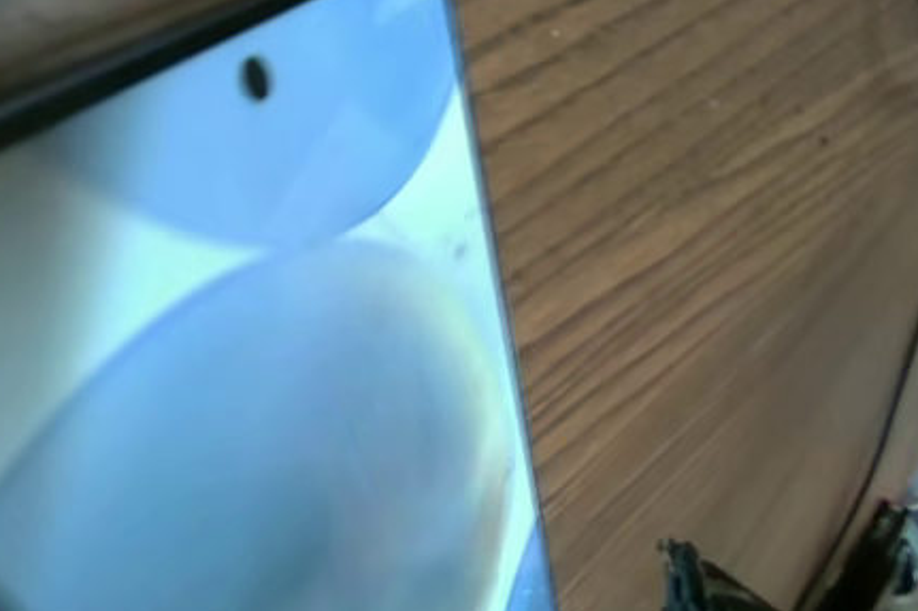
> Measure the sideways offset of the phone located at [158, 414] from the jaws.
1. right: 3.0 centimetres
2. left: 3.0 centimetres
2.
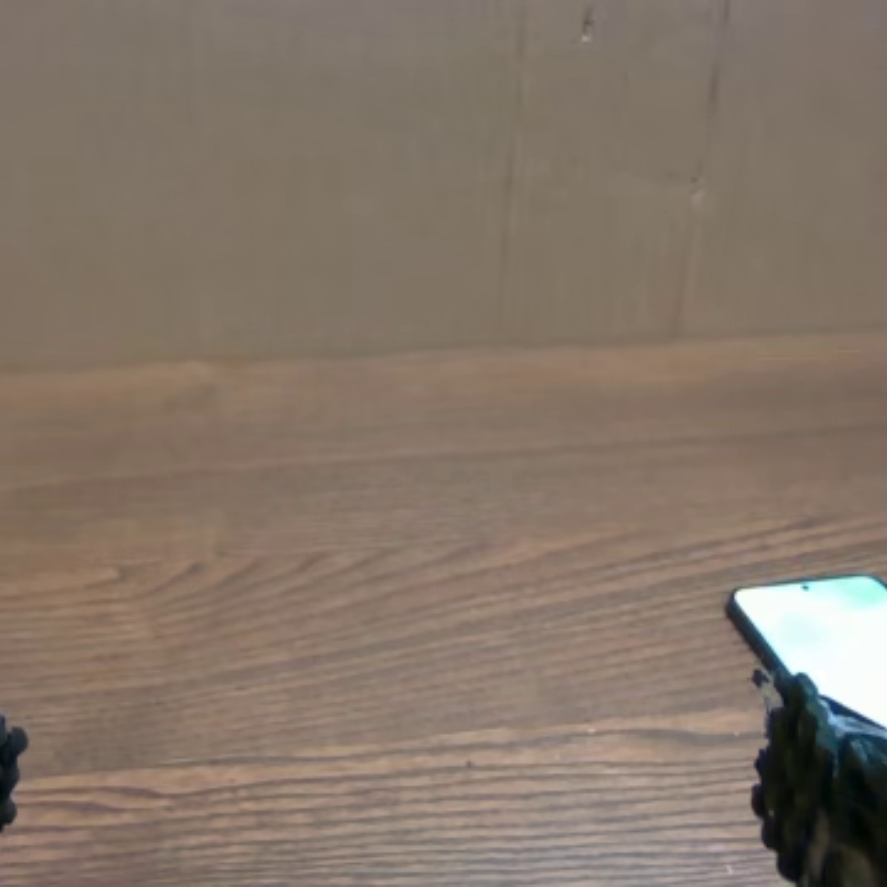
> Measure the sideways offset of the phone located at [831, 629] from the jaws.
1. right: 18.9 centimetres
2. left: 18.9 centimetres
1.
